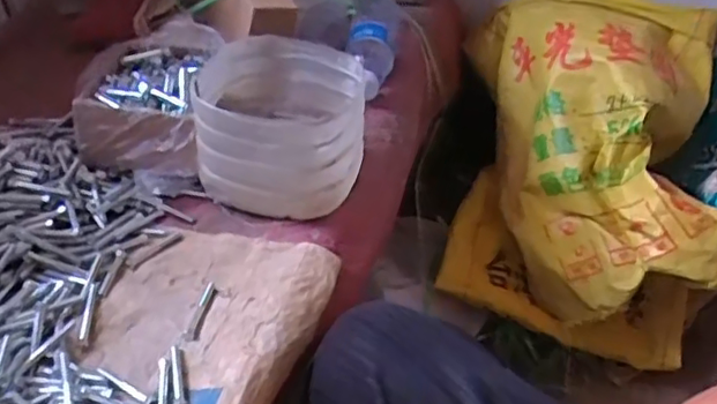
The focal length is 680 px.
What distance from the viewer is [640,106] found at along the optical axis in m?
0.86

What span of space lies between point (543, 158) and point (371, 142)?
0.31 meters

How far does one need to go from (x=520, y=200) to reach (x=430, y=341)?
0.52 m

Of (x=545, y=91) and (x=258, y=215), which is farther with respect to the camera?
(x=545, y=91)

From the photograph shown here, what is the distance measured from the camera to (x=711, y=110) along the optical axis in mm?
996

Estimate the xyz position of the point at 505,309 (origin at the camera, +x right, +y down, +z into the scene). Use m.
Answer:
(0.213, 0.157, 0.980)

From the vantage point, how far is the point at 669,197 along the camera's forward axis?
0.83 meters

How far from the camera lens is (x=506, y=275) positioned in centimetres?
101.0

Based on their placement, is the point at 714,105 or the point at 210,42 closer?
the point at 210,42

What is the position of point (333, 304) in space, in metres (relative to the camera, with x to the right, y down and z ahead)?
(-0.024, 0.096, 0.639)

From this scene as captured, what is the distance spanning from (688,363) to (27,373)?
89.7 centimetres

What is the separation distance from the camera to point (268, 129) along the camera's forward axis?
0.57 meters

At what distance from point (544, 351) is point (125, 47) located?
705mm

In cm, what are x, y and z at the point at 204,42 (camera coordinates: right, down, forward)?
(-17.4, -18.1, 76.9)

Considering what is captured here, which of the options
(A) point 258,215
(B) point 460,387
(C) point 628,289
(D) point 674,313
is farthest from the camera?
(D) point 674,313

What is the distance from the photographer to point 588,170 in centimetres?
91.2

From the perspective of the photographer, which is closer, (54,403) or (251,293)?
(54,403)

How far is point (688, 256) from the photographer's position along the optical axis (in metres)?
0.84

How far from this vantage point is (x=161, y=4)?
92.1 cm

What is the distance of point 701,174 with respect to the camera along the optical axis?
0.97 meters

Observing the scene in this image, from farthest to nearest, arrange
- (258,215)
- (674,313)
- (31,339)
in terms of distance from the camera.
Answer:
(674,313) → (258,215) → (31,339)

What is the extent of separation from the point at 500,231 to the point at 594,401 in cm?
28.1

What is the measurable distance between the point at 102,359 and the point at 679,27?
2.937 feet
